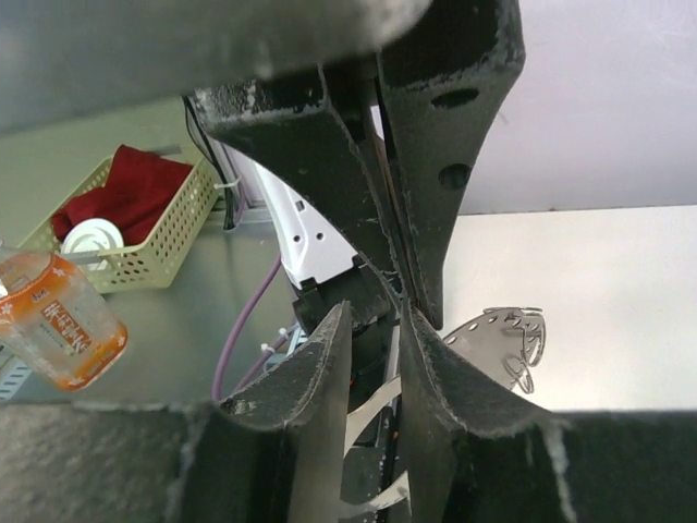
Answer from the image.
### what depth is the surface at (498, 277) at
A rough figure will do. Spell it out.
fifty-six centimetres

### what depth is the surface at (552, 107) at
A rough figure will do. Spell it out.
fifty-nine centimetres

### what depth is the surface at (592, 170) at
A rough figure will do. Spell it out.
sixty-four centimetres

